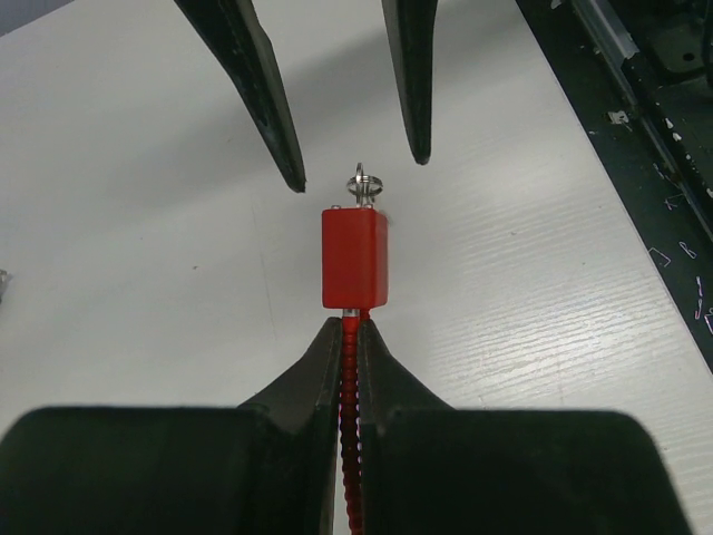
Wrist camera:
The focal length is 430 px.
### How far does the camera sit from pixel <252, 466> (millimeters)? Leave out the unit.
33

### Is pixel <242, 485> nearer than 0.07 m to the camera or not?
yep

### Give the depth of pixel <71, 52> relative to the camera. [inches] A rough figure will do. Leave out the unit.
18

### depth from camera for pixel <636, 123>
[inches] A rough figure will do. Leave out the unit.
12

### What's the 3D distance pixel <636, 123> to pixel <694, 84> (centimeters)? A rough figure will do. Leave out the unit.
4

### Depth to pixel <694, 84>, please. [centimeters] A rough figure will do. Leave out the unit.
27

